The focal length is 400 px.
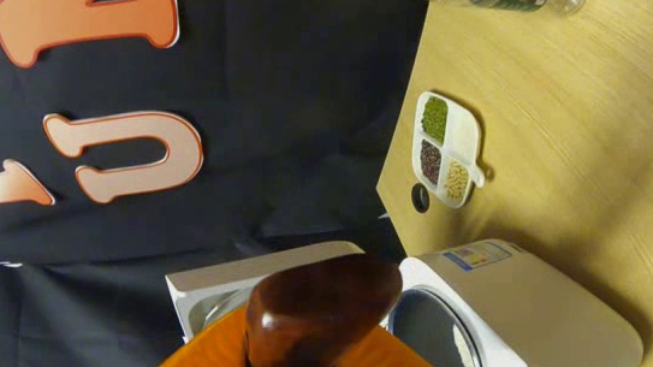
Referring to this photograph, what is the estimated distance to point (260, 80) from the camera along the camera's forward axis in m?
0.643

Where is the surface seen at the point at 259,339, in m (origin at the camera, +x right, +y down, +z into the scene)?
(-0.015, 0.044, 0.086)

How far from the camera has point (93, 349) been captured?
0.852 m

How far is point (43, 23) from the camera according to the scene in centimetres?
41.7

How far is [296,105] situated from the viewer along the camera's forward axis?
0.714 m

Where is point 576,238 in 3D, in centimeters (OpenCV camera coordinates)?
(26.8, 7.7, 35.0)

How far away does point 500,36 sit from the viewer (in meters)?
0.403

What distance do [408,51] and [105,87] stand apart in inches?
21.57

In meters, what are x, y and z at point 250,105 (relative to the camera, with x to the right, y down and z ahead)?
(-0.138, -0.160, 0.682)

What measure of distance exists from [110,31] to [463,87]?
20.97 inches

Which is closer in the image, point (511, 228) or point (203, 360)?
point (203, 360)

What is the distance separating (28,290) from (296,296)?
4.032ft

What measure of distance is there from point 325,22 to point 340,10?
0.113 feet

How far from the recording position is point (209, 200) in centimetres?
83.6

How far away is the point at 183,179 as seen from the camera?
0.759 meters

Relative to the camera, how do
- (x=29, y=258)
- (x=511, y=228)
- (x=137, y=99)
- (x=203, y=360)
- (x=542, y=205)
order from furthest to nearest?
(x=29, y=258) > (x=137, y=99) > (x=511, y=228) > (x=542, y=205) > (x=203, y=360)

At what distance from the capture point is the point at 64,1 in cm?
40.4

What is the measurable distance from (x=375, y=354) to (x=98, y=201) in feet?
2.637

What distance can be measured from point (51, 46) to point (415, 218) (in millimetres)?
741

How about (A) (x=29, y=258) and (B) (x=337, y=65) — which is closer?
(B) (x=337, y=65)

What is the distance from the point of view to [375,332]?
4.50 inches

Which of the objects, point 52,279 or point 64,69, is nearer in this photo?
point 64,69

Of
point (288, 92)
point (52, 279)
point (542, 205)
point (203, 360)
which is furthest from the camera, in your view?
point (52, 279)
